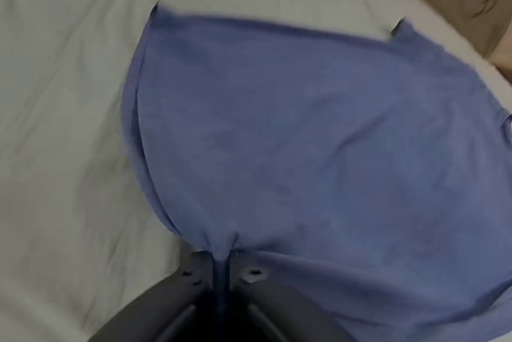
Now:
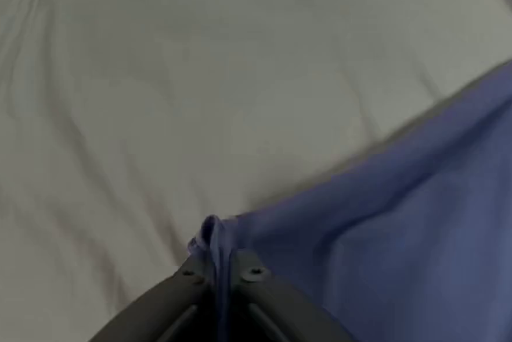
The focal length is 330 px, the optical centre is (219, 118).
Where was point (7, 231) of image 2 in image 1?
[85, 72]
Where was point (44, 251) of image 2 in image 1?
[103, 84]
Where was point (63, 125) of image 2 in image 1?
[129, 44]
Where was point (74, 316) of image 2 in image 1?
[107, 108]
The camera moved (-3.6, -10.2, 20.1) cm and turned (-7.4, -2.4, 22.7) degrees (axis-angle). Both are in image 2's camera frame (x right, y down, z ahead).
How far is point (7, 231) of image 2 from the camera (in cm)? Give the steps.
In image 1: (85, 72)
Lens distortion: too large to triangulate
Depth ≈ 15.8 cm
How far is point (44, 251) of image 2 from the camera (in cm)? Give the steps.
In image 1: (103, 84)
Lens distortion: too large to triangulate
Depth ≈ 14.9 cm
